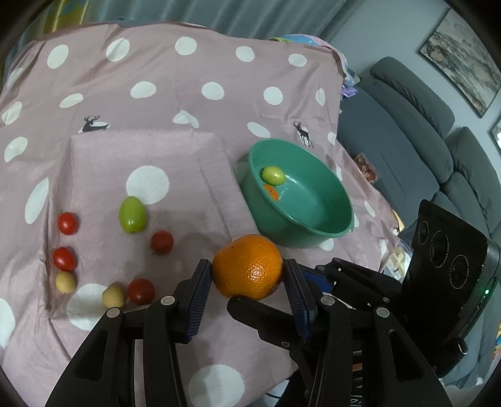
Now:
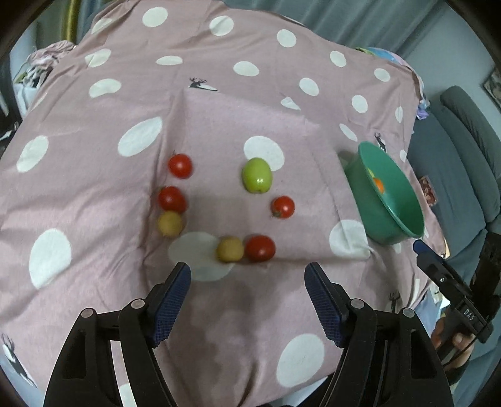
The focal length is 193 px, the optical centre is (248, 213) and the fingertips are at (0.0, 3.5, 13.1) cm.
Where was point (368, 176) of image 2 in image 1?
[257, 183]
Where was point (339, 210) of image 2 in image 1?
[231, 228]
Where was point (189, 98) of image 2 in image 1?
[76, 145]
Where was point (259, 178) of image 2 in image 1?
[129, 220]
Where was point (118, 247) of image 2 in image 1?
[36, 308]
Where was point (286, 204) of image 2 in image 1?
[163, 238]
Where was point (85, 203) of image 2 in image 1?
[11, 273]
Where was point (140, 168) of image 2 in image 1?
[36, 235]
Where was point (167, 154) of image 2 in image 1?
[56, 214]
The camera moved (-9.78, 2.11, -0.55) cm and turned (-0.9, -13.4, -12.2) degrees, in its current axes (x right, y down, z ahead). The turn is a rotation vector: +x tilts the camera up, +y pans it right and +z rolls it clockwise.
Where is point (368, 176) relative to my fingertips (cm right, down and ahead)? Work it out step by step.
Same point in image 1: (257, 183)
Lens distortion: too large to triangulate
Estimated depth ≈ 23.5 cm
Right of the camera ≈ 17.3 cm
Down from the camera ≈ -5.3 cm
From the fingertips = (right, down, depth) − fingertips = (17.3, -5.3, 23.5) − (0.0, 3.5, 13.1) = (17.3, -8.8, 10.4) cm
If I closed now, would that point be between the fingertips? no
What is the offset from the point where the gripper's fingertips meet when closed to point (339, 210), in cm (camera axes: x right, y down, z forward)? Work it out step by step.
Same point in image 1: (231, 228)
Lens distortion: too large to triangulate
Estimated depth ≈ 25.8 cm
Right of the camera ≈ 13.2 cm
Down from the camera ≈ -0.5 cm
From the fingertips = (right, down, depth) − fingertips = (13.2, -0.5, 25.8) − (0.0, 3.5, 13.1) = (13.2, -4.0, 12.7) cm
If I closed now, would that point be between the fingertips? no
